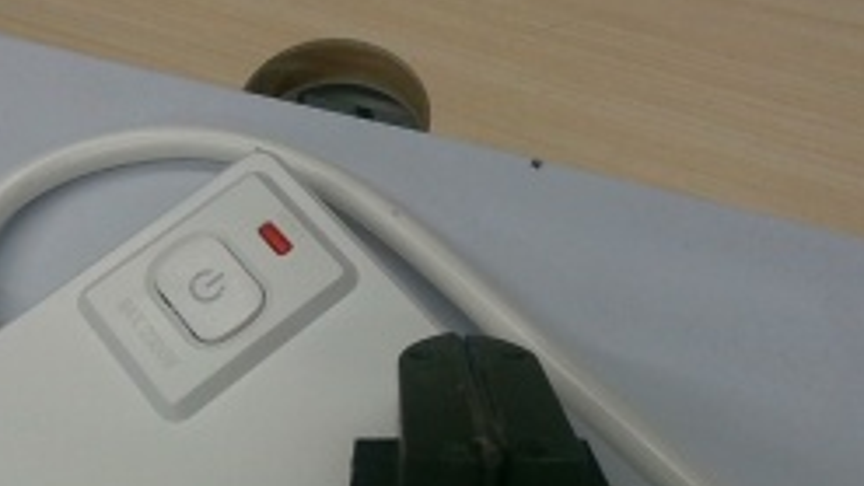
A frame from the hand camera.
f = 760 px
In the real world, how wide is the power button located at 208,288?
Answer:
1.2 cm
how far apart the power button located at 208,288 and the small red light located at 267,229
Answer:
1.4 cm
